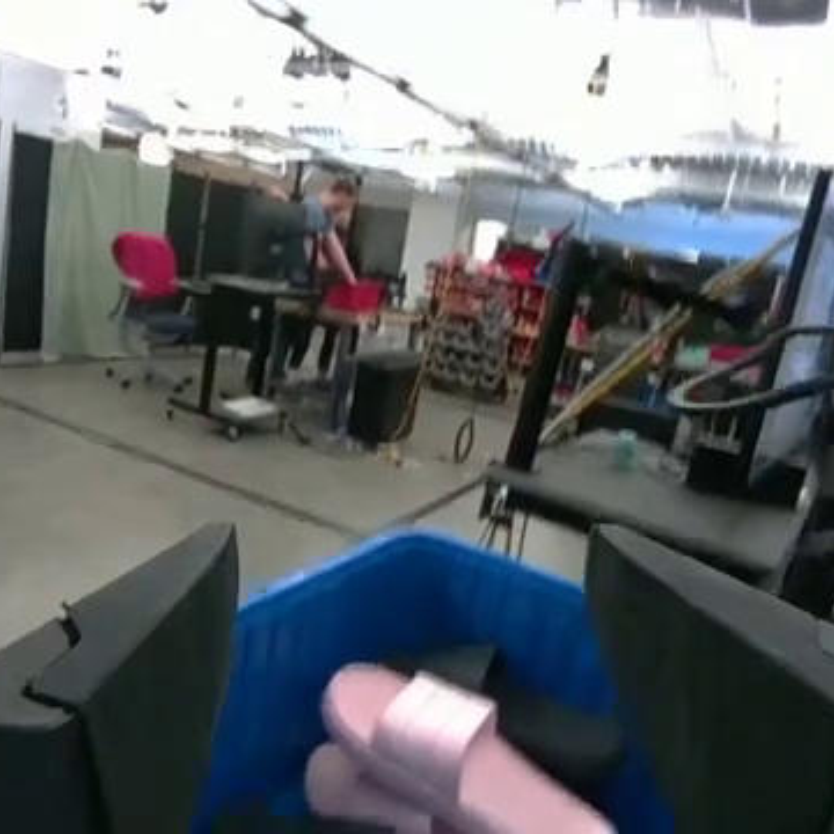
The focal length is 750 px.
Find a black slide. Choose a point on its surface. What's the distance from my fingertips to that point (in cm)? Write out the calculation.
Where the fingertips would meet: pixel (416, 554), depth ≈ 11.0 cm
Black slide: pixel (568, 740), depth ≈ 62.6 cm
Forward = object depth - fingertip depth = 62.6 - 11.0 = 51.6 cm
Right of the fingertips ≈ 17.6 cm
Down from the fingertips ≈ 24.7 cm
Total distance = √(forward² + right² + down²) = √(51.6² + 17.6² + 24.7²) = 59.9 cm
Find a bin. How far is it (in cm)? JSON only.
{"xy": [415, 594], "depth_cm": 76.8}
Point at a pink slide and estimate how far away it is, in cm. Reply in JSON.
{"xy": [411, 728], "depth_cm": 58.6}
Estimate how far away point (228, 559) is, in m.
0.095
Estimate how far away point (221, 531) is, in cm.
10.1
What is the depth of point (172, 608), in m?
0.076
